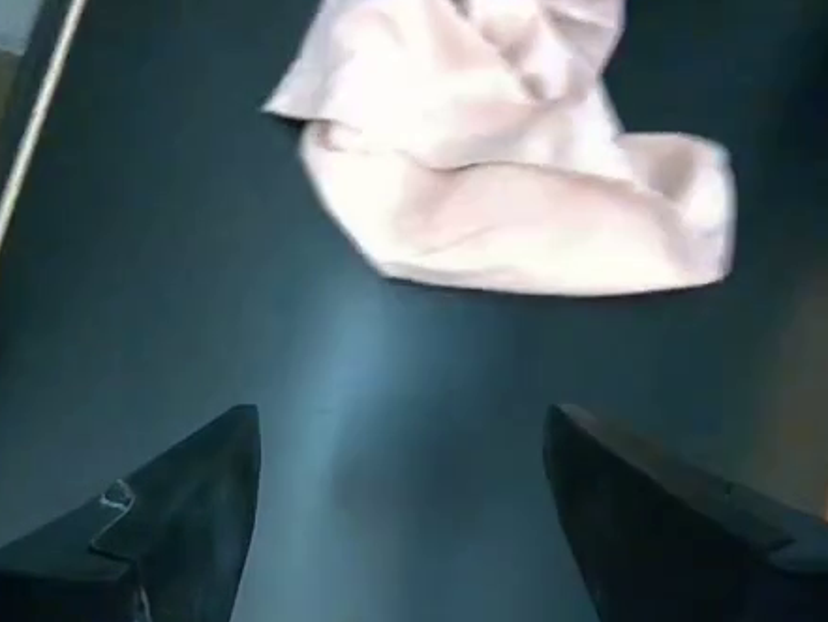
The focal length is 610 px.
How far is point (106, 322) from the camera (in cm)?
35.2
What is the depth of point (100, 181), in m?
0.36
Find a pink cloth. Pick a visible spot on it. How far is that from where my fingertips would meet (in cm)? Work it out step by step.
Where the fingertips would meet: pixel (416, 437), depth ≈ 10.9 cm
Pink cloth: pixel (515, 151), depth ≈ 25.7 cm
Ahead = object depth - fingertip depth = 25.7 - 10.9 = 14.8 cm
Right of the fingertips ≈ 5.6 cm
Down from the fingertips ≈ -9.6 cm
Straight-line distance = √(ahead² + right² + down²) = √(14.8² + 5.6² + (-9.6)²) = 18.5 cm
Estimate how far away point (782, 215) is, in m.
0.32
